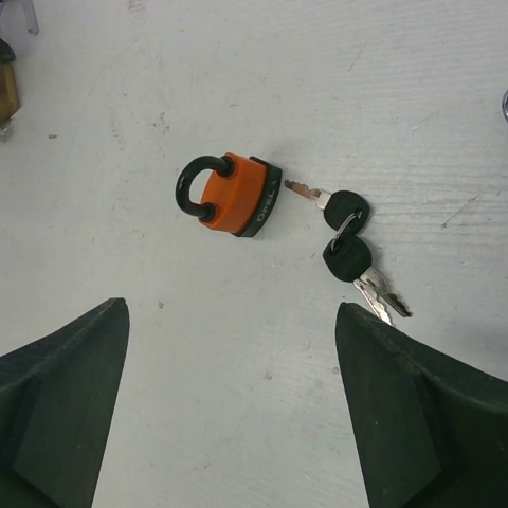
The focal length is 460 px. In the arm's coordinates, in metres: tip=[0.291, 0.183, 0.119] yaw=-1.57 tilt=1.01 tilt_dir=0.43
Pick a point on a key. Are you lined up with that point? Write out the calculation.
Key: at (347, 259)
Where the gripper would land, going straight down: (350, 289)
Error right in the picture ≈ 0.000 m
Error up in the picture ≈ 0.015 m
Picture right, in the arm's axes = (cos(yaw), sin(yaw)) = (cos(-1.57), sin(-1.57)) = (0.001, -1.000)
Picture up, in the arm's axes = (-sin(yaw), cos(yaw)) = (1.000, 0.001)
Move = error right × picture right + error up × picture up = 0.000 × (0.001, -1.000) + 0.015 × (1.000, 0.001) = (0.015, 0.000) m
Goal = tip + move = (0.291, 0.183) + (0.015, 0.000) = (0.306, 0.183) m
Distance to move = √(0.015² + 0.000²) = 0.015 m
Lined up (within 0.02 m)? 0.015 < 0.02, so yes
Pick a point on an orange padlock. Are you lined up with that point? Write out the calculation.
Orange padlock: at (232, 211)
Where the gripper would land, going straight down: (350, 289)
Error right in the picture ≈ -0.055 m
Error up in the picture ≈ 0.041 m
Picture right, in the arm's axes = (cos(yaw), sin(yaw)) = (cos(-1.57), sin(-1.57)) = (0.001, -1.000)
Picture up, in the arm's axes = (-sin(yaw), cos(yaw)) = (1.000, 0.001)
Move = error right × picture right + error up × picture up = -0.055 × (0.001, -1.000) + 0.041 × (1.000, 0.001) = (0.041, 0.055) m
Goal = tip + move = (0.291, 0.183) + (0.041, 0.055) = (0.332, 0.238) m
Distance to move = √(0.041² + 0.055²) = 0.069 m
Lined up (within 0.02 m)? 0.069 ≥ 0.02, so no
